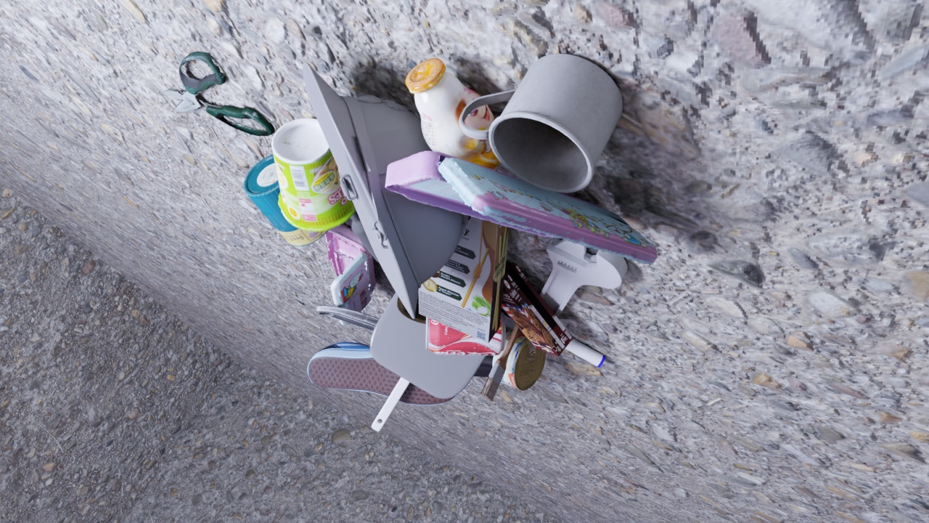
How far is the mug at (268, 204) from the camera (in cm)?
90.2
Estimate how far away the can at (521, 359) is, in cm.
99.6
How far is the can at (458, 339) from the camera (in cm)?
90.3
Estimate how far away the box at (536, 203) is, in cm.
56.5
